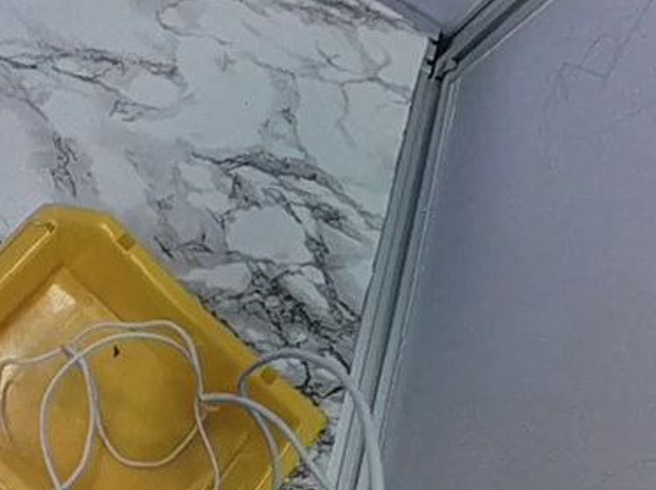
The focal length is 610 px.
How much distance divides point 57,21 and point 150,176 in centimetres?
13.4

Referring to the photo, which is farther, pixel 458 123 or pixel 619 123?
pixel 458 123

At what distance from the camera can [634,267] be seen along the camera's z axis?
0.27 m

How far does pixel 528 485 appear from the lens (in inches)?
10.73

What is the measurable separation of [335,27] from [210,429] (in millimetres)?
328

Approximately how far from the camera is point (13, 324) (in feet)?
0.96

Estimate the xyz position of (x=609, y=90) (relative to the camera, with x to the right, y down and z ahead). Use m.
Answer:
(0.176, -0.100, 0.346)

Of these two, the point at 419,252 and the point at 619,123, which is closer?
the point at 619,123

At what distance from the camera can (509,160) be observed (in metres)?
0.42

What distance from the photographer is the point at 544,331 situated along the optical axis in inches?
12.38

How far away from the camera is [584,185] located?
333 millimetres

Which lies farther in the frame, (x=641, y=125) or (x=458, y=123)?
(x=458, y=123)

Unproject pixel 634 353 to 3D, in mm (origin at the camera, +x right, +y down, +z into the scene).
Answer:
(139, 49, 249)

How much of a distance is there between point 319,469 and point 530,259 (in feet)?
0.59

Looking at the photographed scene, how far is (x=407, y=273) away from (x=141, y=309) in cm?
21.2

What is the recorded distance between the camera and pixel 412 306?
17.57 inches

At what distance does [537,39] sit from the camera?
1.513ft

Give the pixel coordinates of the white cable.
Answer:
(375, 482)

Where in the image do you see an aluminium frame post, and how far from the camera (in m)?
(412, 206), 0.455 m
